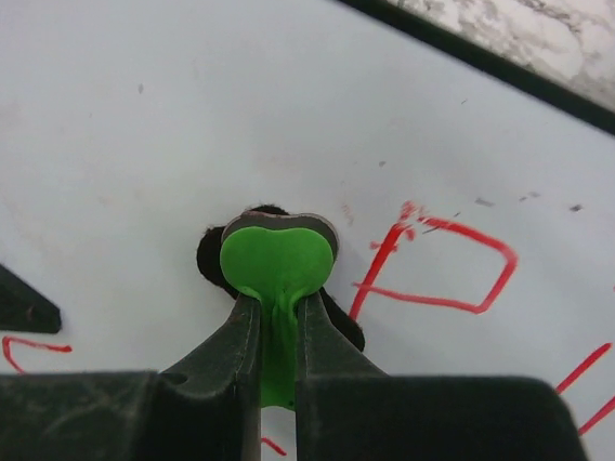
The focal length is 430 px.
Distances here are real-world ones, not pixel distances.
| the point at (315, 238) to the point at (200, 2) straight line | 7 centimetres |
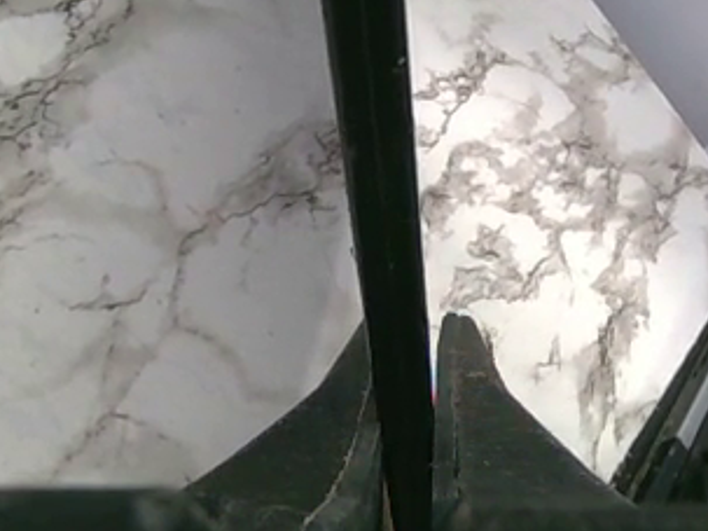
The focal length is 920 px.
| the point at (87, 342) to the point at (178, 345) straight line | 3 centimetres |
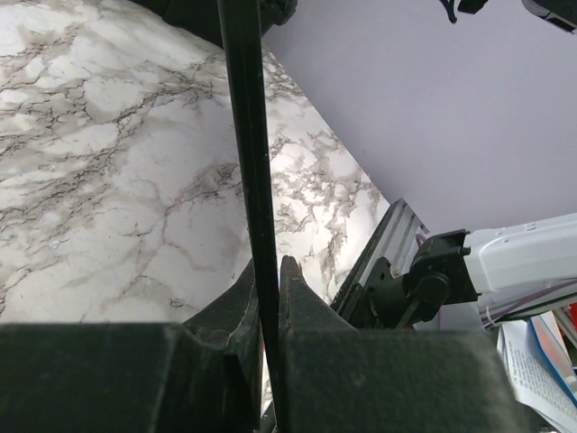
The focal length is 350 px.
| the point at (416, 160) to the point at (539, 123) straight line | 20 centimetres |
